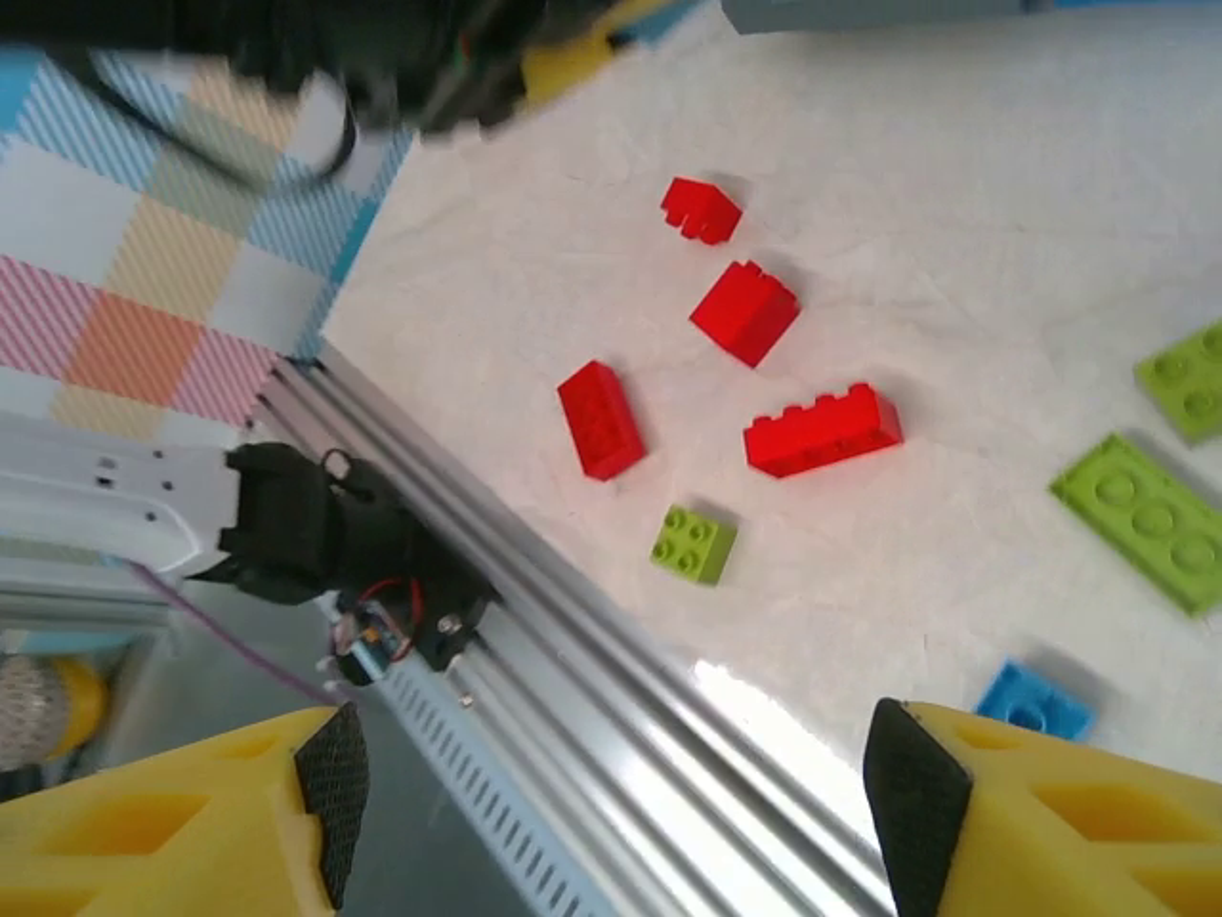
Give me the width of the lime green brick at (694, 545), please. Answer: Close to 36 millimeters.
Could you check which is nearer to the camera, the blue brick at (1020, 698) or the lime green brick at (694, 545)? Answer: That would be the blue brick.
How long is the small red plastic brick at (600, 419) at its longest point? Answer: Roughly 67 millimeters.
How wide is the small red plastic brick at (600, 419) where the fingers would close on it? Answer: The small red plastic brick at (600, 419): about 36 millimeters.
